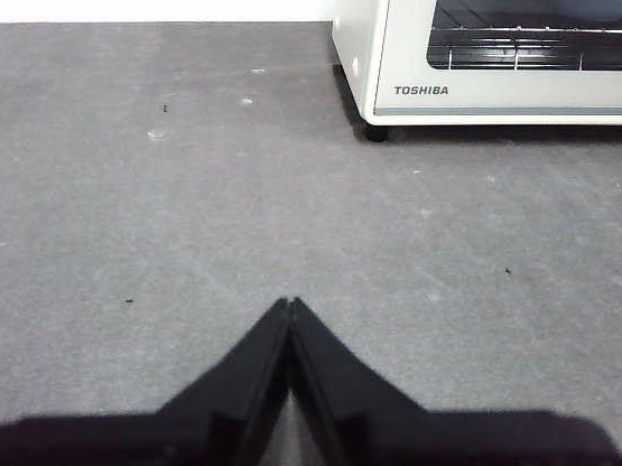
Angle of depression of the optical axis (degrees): 39
